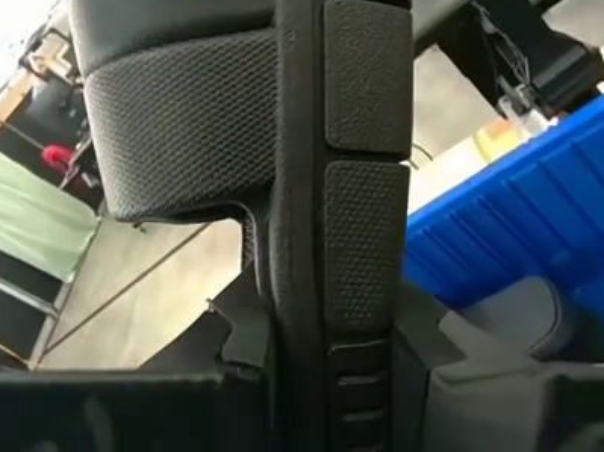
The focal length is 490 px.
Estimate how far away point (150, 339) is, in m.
3.390
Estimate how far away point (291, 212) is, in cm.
7.2
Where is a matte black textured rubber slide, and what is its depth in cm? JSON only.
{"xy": [338, 222], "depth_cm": 7.3}
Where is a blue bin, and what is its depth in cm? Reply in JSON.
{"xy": [603, 210], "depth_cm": 47.8}
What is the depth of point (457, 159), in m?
0.824
